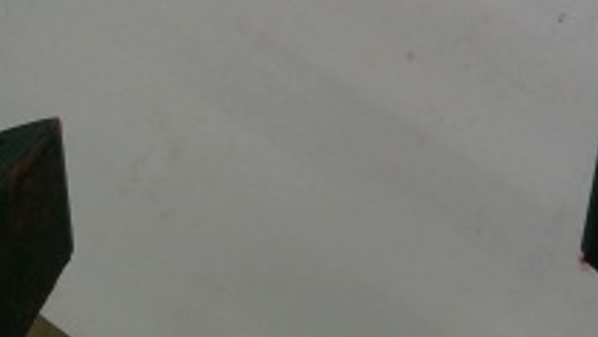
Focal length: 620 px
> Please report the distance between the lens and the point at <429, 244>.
0.260 m
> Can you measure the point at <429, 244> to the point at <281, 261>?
0.061 m
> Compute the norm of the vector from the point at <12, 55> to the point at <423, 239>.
0.204 m
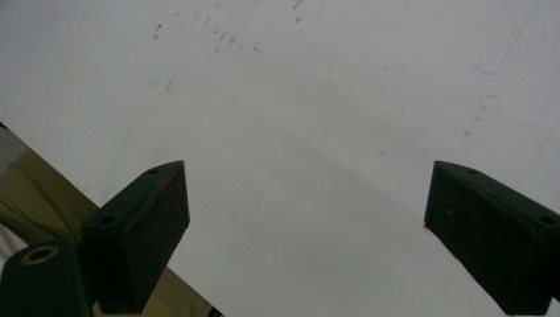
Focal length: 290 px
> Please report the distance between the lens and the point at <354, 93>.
0.242 m
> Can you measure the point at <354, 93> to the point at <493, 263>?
0.188 m
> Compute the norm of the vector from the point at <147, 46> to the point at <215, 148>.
0.134 m
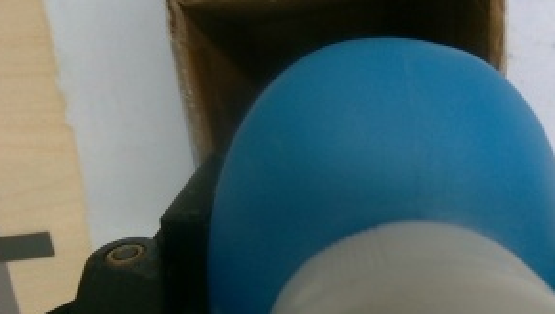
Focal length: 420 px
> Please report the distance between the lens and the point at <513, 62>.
0.283 m
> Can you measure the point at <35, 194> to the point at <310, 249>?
0.342 m
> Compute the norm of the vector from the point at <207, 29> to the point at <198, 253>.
0.098 m
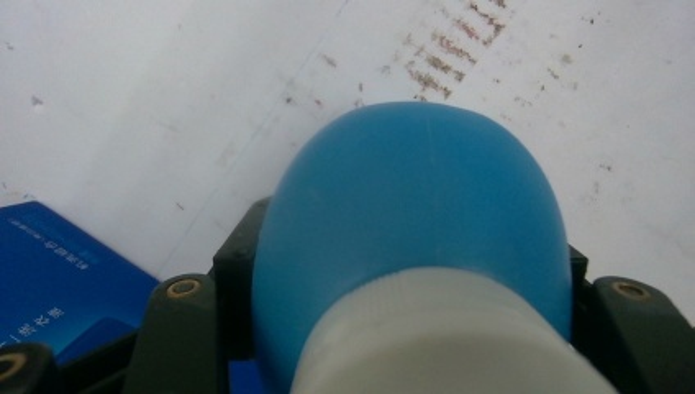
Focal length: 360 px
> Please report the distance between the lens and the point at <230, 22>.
0.203 m
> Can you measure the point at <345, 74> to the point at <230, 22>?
0.072 m
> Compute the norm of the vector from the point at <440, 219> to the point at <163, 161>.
0.202 m
